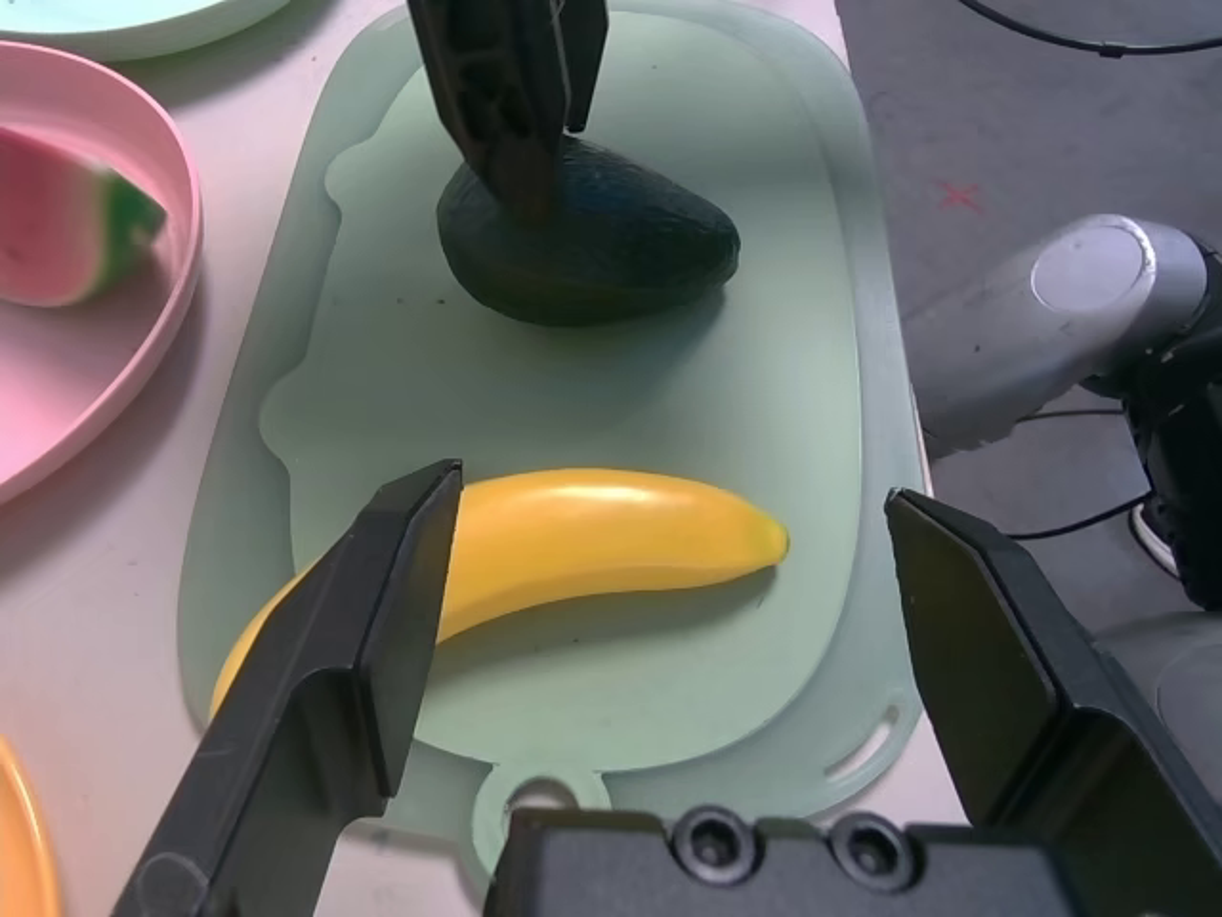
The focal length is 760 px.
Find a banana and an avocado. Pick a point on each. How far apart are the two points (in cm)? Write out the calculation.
Banana: at (541, 535), depth ≈ 18.6 cm
Avocado: at (631, 247), depth ≈ 21.4 cm
Gap in the image plane ≈ 8.3 cm
Depth gap = 21.4 - 18.6 = 2.8 cm
Straight-line distance = √(gap in the image plane² + depth gap²) = √(8.3² + 2.8²) = 8.8 cm
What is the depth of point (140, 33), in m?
0.283
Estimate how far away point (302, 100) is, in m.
0.301
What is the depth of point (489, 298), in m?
0.226
